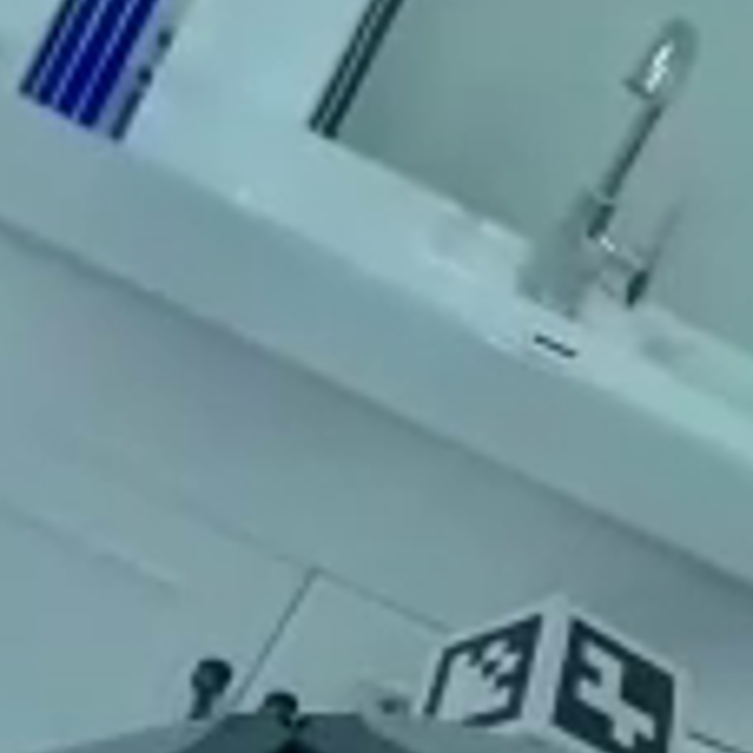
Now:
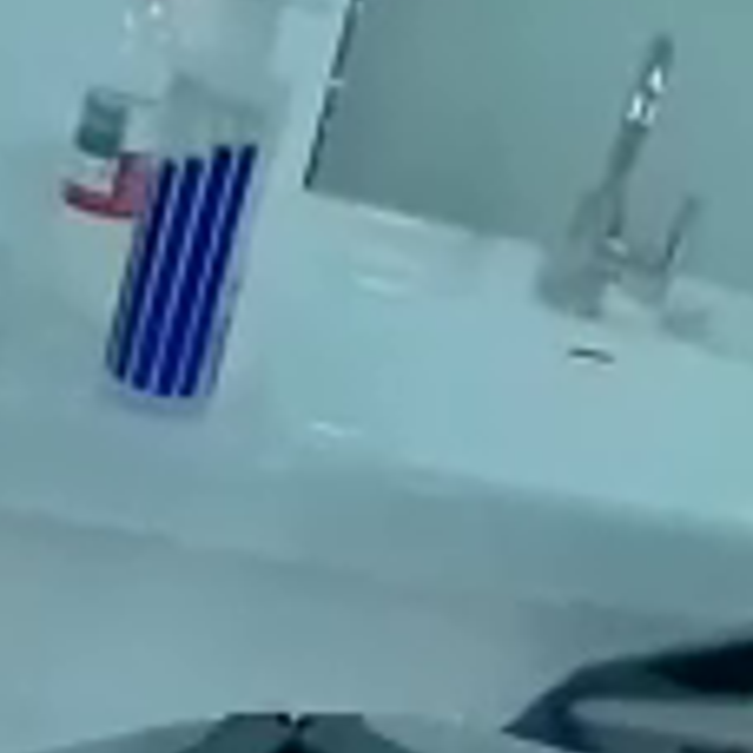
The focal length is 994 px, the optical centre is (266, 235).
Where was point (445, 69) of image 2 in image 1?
[480, 70]
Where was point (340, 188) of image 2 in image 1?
[354, 145]
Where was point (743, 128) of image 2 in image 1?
out of view
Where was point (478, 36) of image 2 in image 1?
[519, 45]
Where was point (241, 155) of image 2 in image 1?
out of view
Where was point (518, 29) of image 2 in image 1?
[560, 47]
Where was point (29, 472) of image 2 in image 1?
out of view
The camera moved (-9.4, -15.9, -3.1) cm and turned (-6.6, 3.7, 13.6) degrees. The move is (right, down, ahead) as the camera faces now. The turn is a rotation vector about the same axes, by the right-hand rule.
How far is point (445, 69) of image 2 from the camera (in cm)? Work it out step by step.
Same point in image 1: (480, 70)
Lens distortion: small
With the camera's turn undone = (480, 70) rotated by (6.6, -3.7, -13.6) degrees = (360, -87)
Parallax in y = -87 - 69 = -156 px
Pixels from centre = -87 - 235 = -322 px
Depth = (focal length × move down - pixels from centre × move ahead) / parallax = (994 × (-15.9) - (-322) × (-3.1)) / (-156) = (-15804.6 - 998.2) / (-156) = -16802.8 / (-156) = 107.7 cm
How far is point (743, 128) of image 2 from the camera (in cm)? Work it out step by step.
Same point in image 1: out of view, so can't triangulate
Estimated depth ≈ 109.2 cm
